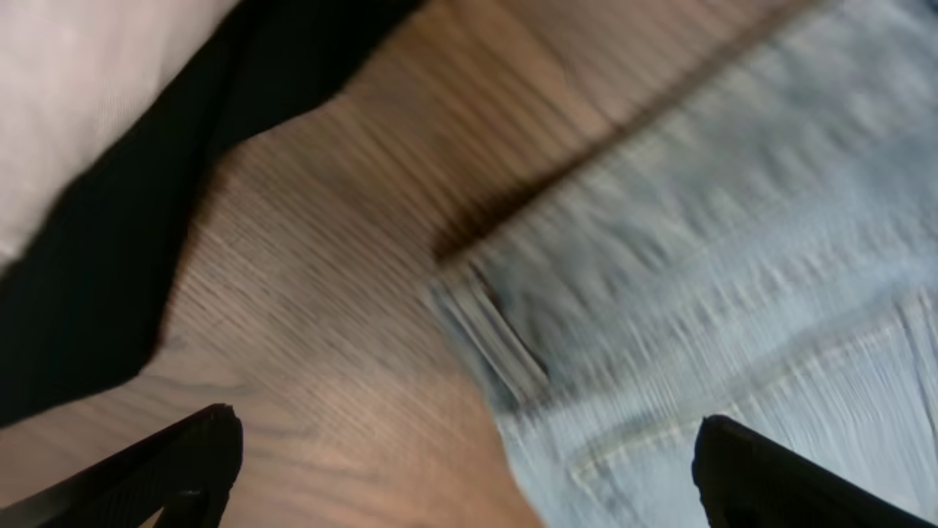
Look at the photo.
If you faced the camera, which of your ears, right or left, would be farther from the denim at (708,285)?
=> Right
If this photo were printed on thin paper, held up to a light and viewed from the back, on which side would the black garment at (90,280) be: left or right?
=> Right
If a left-to-right scan line sweeps across the photo, does it pass the gripper after or before the denim at (708,285)?
=> Before
